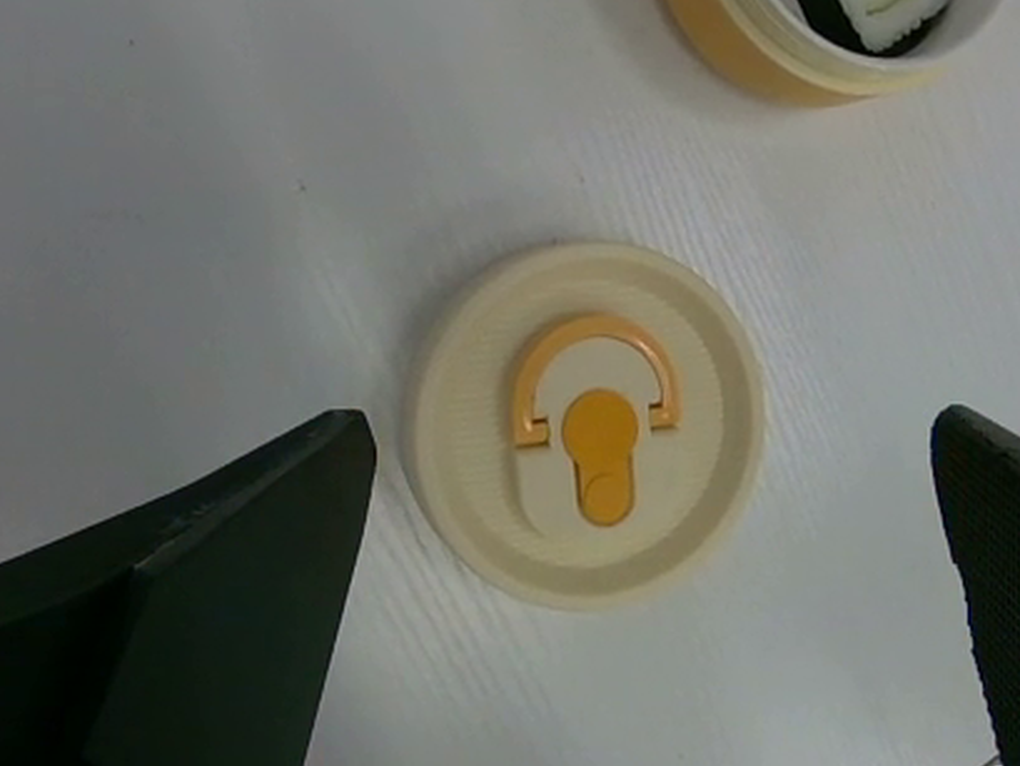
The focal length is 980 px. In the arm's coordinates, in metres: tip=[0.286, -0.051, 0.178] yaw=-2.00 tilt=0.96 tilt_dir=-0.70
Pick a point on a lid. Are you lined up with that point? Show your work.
Lid: at (587, 387)
Where the gripper would land, going straight down: (471, 390)
Gap right in the picture ≈ 0.035 m
Gap up in the picture ≈ 0.000 m
Picture right, in the arm's axes = (cos(yaw), sin(yaw)) = (cos(-2.00), sin(-2.00)) = (-0.416, -0.909)
Picture up, in the arm's axes = (-sin(yaw), cos(yaw)) = (0.909, -0.416)
Move = gap right * picture right + gap up * picture up = 0.035 * (-0.416, -0.909) + 0.000 * (0.909, -0.416) = (-0.015, -0.032) m
New position = tip + move = (0.286, -0.051) + (-0.015, -0.032) = (0.271, -0.083) m
Length of the move = sqrt((-0.015)^2 + (-0.032)^2) = 0.035 m
Lined up (within 0.02 m)? 0.035 >= 0.02, so no
